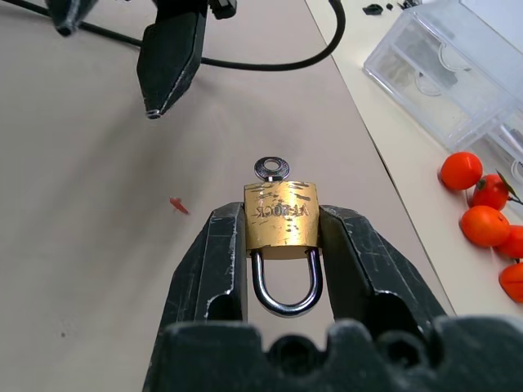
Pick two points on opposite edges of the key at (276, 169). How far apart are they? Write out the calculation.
Actual span ≈ 1.2 cm
Edge pixels: (254, 169), (289, 169)
Span in pixels = 289 - 254 = 35 px
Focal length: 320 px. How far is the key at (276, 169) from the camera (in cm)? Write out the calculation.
Distance from the camera = focal length * actual span / span in pixels = 320 * 1.2 / 35 = 11.0 cm
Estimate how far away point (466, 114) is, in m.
0.374
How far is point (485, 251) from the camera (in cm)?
31.7
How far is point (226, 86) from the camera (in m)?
0.295
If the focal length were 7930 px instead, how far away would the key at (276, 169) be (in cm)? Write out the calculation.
Distance from the camera = focal length * actual span / span in pixels = 7930 * 1.2 / 35 = 271.9 cm
